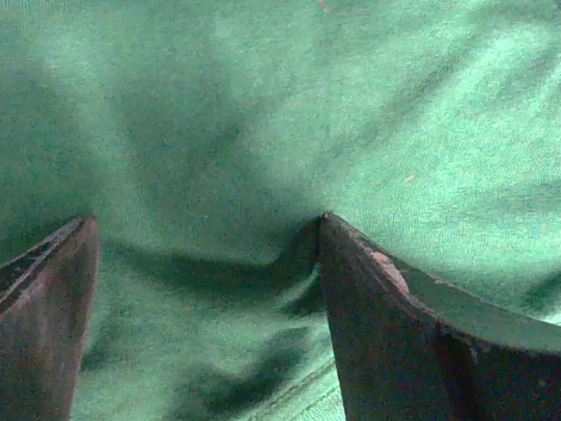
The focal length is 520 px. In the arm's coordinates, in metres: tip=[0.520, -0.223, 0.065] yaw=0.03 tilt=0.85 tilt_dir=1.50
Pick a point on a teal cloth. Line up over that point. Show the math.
Teal cloth: at (241, 63)
Going straight down, the gripper lands at: (206, 228)
Offset right in the image ≈ 0.006 m
Offset up in the image ≈ 0.043 m
Image right, in the arm's axes = (cos(yaw), sin(yaw)) = (cos(0.03), sin(0.03)) = (1.000, 0.030)
Image up, in the arm's axes = (-sin(yaw), cos(yaw)) = (-0.030, 1.000)
Move = offset right * image right + offset up * image up = 0.006 * (1.000, 0.030) + 0.043 * (-0.030, 1.000) = (0.005, 0.043) m
New position = tip + move = (0.520, -0.223) + (0.005, 0.043) = (0.525, -0.180) m
Length of the move = sqrt(0.005^2 + 0.043^2) = 0.043 m
Lined up before the move (within 0.02 m)? 0.043 >= 0.02, so no
